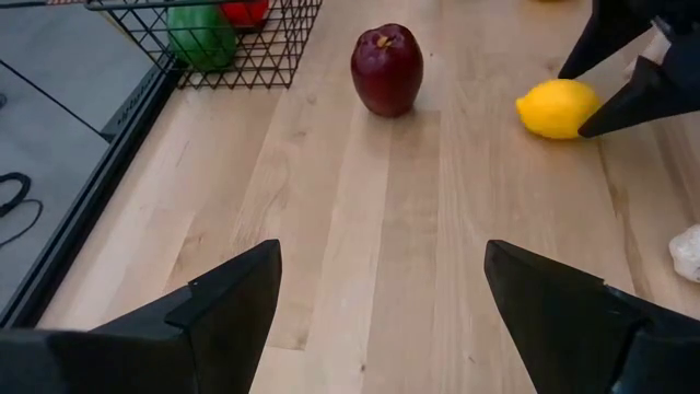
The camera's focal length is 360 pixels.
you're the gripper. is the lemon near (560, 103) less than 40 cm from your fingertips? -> yes
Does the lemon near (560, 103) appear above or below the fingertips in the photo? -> above
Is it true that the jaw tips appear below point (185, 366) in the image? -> no
